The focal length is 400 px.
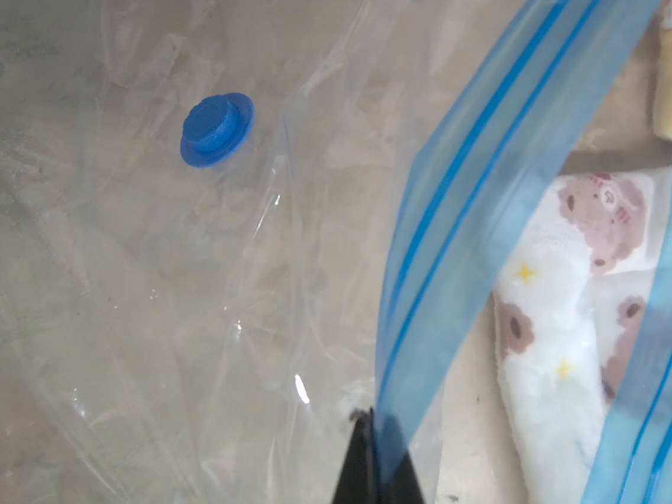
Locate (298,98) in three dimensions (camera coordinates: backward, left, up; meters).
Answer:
(-0.288, 0.027, 0.106)

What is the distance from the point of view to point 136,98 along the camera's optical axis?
0.929 feet

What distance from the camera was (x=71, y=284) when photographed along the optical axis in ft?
0.916

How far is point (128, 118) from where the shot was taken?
0.927 feet

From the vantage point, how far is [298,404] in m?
0.286

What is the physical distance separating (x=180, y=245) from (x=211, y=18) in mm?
154

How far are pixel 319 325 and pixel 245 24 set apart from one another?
21.1 cm

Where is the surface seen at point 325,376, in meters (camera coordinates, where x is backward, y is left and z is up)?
(-0.287, 0.005, -0.079)

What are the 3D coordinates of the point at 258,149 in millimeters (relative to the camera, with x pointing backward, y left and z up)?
(-286, 54, 69)

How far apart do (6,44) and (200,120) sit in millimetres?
132

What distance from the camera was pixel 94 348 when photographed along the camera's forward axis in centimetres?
27.9

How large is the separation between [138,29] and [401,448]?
12.24 inches

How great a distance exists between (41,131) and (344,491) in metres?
0.305

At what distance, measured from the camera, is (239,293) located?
284mm

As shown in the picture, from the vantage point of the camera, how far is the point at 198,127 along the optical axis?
0.282 m

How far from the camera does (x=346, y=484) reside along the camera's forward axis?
7.7 centimetres

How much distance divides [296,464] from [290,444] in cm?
1.3

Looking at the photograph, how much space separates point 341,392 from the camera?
0.287 metres
